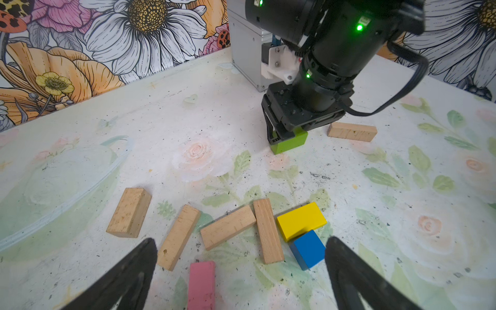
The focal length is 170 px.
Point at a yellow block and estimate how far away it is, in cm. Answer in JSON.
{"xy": [305, 218], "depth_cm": 23.6}
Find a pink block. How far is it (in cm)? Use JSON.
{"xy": [202, 270], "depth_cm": 20.9}
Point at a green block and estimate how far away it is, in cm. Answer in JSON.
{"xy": [279, 147], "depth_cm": 30.3}
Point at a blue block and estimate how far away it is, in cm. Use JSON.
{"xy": [307, 248], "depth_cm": 20.4}
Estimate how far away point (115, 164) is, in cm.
32.9
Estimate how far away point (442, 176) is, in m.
0.276
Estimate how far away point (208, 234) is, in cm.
23.4
